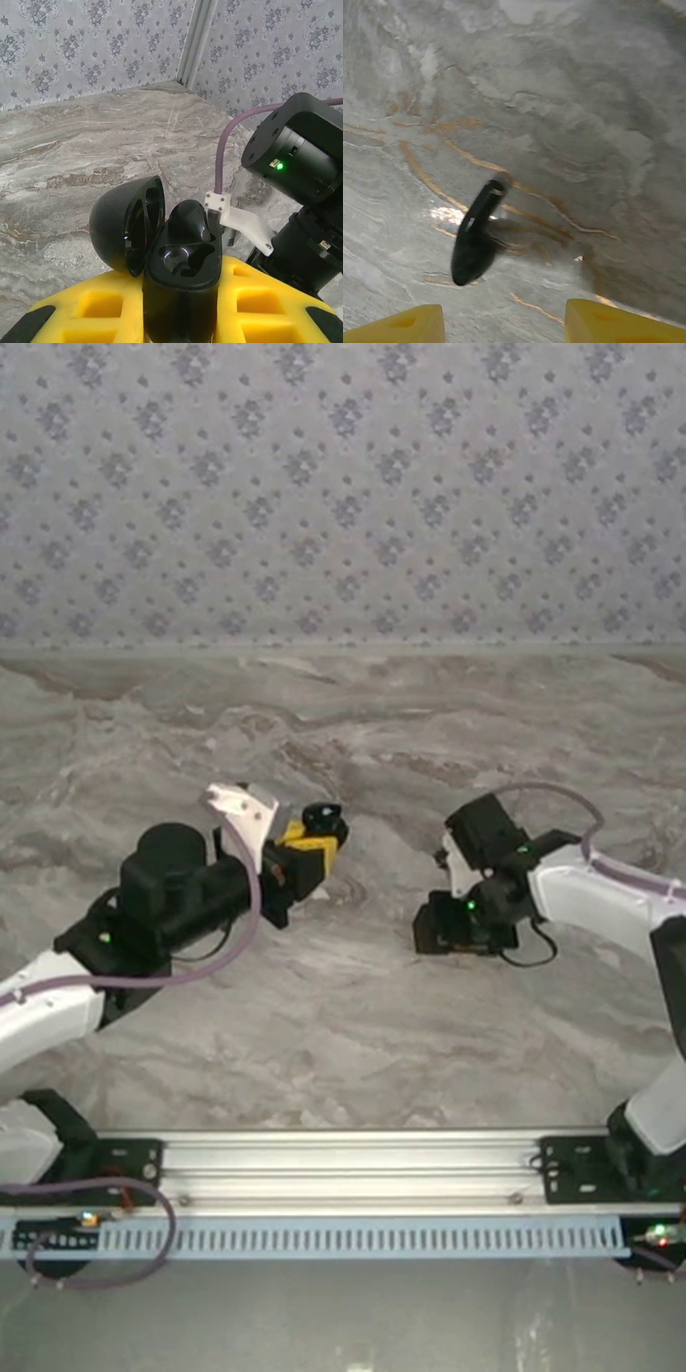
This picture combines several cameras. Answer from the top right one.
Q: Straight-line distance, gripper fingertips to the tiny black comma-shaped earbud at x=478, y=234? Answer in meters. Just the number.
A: 0.027
